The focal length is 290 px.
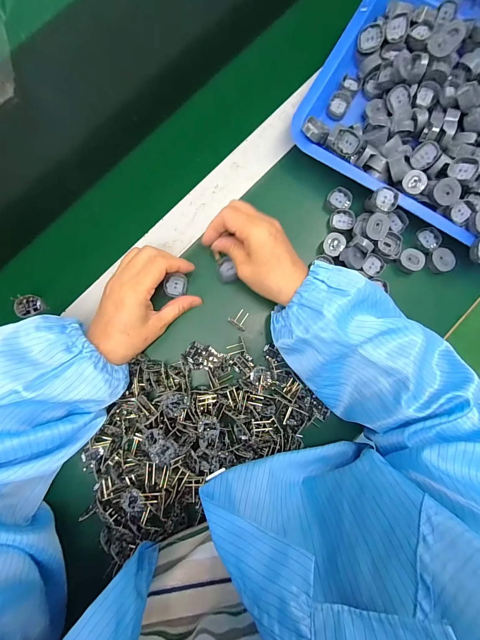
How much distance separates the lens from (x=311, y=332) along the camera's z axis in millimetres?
268

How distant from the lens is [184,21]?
0.670 m

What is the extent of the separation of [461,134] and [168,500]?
1.720 ft

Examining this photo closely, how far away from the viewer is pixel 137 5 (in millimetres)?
585

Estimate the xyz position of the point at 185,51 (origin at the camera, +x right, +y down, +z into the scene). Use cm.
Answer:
(-13.3, -65.7, 71.8)

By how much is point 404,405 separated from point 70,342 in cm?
31.9

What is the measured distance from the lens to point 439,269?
0.349 metres

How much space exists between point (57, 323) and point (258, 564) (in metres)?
0.261

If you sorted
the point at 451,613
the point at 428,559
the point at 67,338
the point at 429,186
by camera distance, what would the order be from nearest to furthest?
the point at 451,613 → the point at 428,559 → the point at 67,338 → the point at 429,186

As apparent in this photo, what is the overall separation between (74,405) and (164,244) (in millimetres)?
199

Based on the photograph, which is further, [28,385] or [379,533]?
[28,385]

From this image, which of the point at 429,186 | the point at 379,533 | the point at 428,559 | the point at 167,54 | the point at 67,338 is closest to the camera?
the point at 428,559

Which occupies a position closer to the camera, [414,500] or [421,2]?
[414,500]

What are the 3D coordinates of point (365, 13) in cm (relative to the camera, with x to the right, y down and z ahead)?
(15.1, -36.9, 35.4)

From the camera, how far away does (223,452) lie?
1.027ft

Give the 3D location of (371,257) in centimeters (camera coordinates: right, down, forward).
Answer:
(15.8, -7.5, 35.3)

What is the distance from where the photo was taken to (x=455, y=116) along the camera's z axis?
0.332 metres

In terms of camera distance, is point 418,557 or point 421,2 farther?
point 421,2

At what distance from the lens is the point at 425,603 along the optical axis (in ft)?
0.543

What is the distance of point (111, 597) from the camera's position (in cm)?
19.8

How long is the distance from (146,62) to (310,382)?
2.655 ft

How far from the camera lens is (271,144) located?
0.367 m

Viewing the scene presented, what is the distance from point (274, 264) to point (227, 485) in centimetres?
20.7
